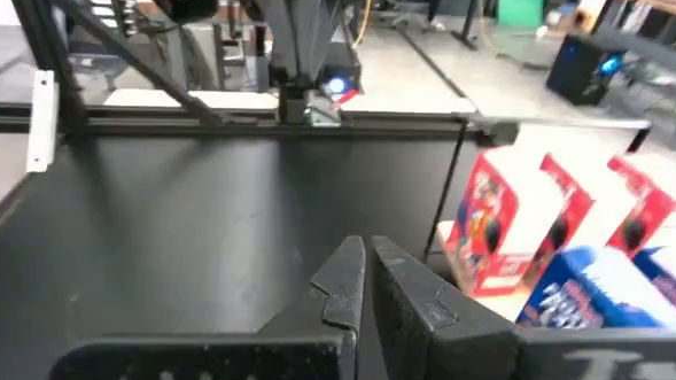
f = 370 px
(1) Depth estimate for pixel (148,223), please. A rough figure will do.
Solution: Approx. 0.46 m
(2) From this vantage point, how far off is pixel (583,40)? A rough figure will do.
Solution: Approx. 3.20 m
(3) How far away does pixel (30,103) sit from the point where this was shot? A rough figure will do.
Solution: Approx. 0.61 m
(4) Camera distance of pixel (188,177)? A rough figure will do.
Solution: Approx. 0.55 m
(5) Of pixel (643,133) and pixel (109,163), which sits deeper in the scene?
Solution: Pixel (109,163)
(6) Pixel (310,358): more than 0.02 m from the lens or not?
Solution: Yes
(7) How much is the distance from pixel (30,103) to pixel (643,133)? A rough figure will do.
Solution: Approx. 0.86 m
